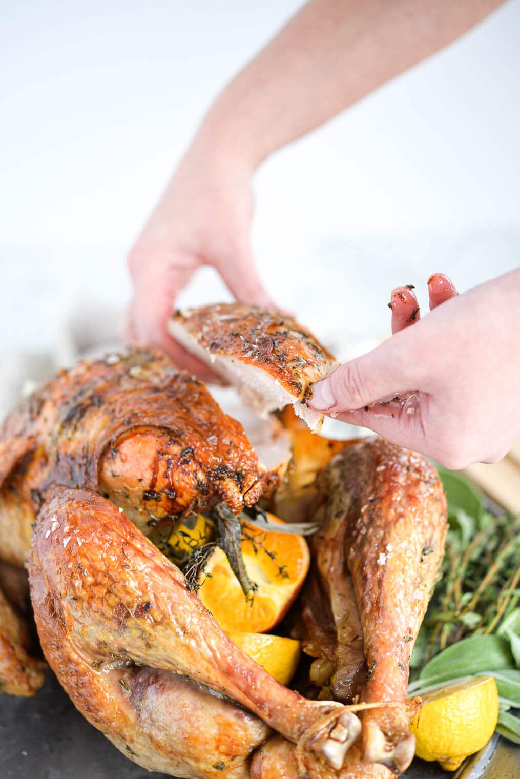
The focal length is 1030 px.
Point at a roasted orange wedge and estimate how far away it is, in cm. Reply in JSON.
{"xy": [265, 572], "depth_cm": 51.7}
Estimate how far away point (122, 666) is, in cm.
47.4
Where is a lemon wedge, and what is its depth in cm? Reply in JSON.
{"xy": [455, 721], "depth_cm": 47.7}
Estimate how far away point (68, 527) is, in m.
0.464
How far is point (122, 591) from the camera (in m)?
0.446
